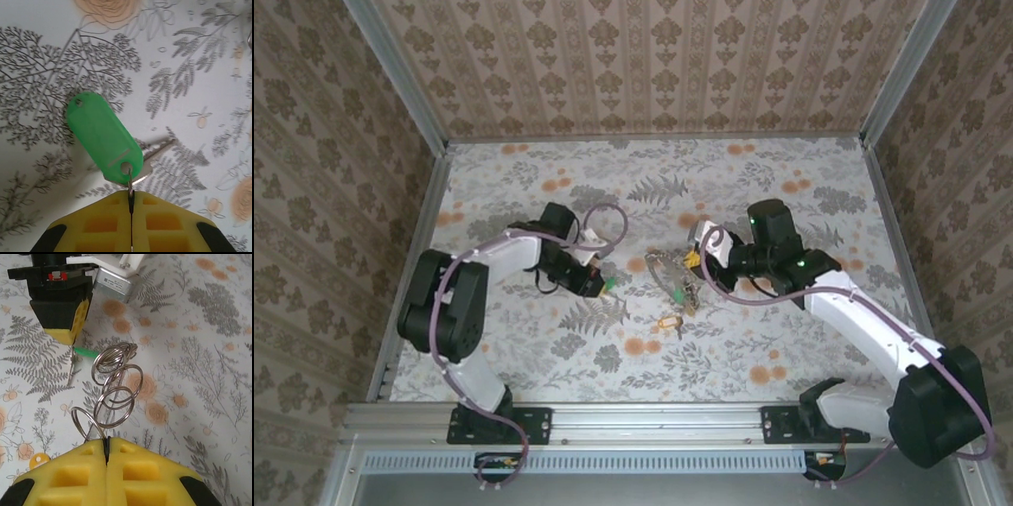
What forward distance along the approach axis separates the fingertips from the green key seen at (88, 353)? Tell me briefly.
Close to 22.5 centimetres.
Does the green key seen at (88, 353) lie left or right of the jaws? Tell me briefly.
Left.
